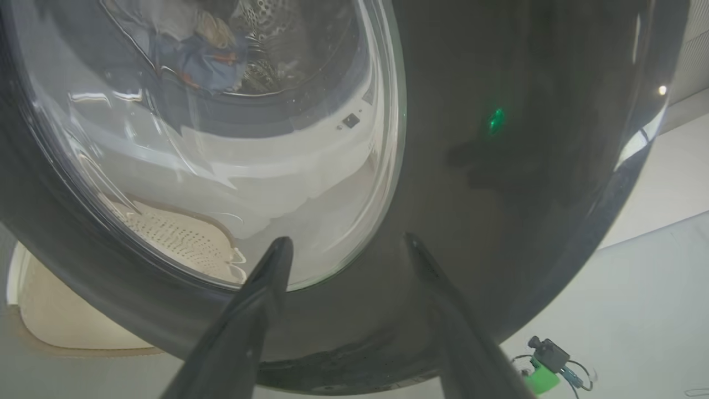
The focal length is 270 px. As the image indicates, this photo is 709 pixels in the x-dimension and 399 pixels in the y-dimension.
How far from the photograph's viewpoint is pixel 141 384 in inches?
16.24
